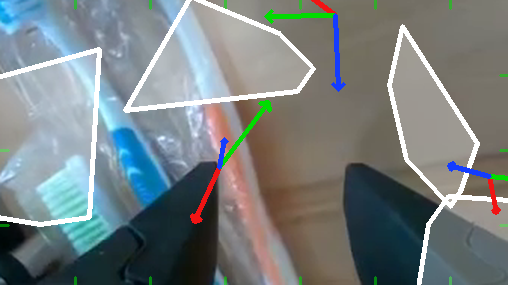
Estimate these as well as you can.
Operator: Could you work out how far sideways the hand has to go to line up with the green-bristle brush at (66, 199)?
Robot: left 0.058 metres
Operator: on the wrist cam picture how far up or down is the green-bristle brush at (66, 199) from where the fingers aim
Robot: down 0.018 metres
